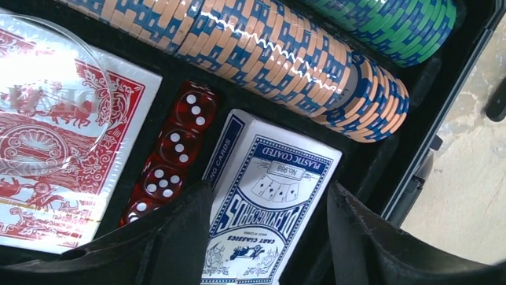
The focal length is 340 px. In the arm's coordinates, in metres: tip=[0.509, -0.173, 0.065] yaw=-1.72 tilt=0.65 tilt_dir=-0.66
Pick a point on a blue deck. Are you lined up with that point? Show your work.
Blue deck: at (268, 193)
Where the gripper would land if lowered vertically: (260, 175)
Gap right in the image ≈ 0.005 m
Gap up in the image ≈ -0.010 m
Image right, in the arm's axes = (cos(yaw), sin(yaw)) = (cos(-1.72), sin(-1.72)) = (-0.149, -0.989)
Image up, in the arm's axes = (-sin(yaw), cos(yaw)) = (0.989, -0.149)
Move = gap right × image right + gap up × image up = 0.005 × (-0.149, -0.989) + (-0.010) × (0.989, -0.149) = (-0.011, -0.003) m
New position = tip + move = (0.509, -0.173) + (-0.011, -0.003) = (0.498, -0.176) m
Length of the move = √((-0.011)² + (-0.003)²) = 0.011 m
Lined up (within 0.02 m)? 0.011 < 0.02, so yes
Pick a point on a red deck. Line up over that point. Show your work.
Red deck: at (28, 169)
Where the gripper would land if lowered vertically: (260, 175)
Gap right in the image ≈ -0.091 m
Gap up in the image ≈ 0.016 m
Image right, in the arm's axes = (cos(yaw), sin(yaw)) = (cos(-1.72), sin(-1.72)) = (-0.149, -0.989)
Image up, in the arm's axes = (-sin(yaw), cos(yaw)) = (0.989, -0.149)
Move = gap right × image right + gap up × image up = -0.091 × (-0.149, -0.989) + 0.016 × (0.989, -0.149) = (0.029, 0.088) m
New position = tip + move = (0.509, -0.173) + (0.029, 0.088) = (0.538, -0.085) m
Length of the move = √(0.029² + 0.088²) = 0.093 m
Already lined up (within 0.02 m)? 0.093 ≥ 0.02, so no
